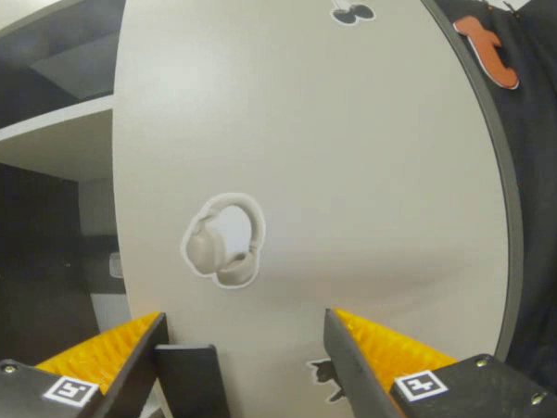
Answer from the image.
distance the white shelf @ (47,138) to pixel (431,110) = 33.6 cm.
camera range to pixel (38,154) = 25.9 cm.
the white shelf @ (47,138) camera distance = 22.3 cm.
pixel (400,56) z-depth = 16.9 cm.
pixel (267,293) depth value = 15.4 cm.
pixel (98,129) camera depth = 23.3 cm.
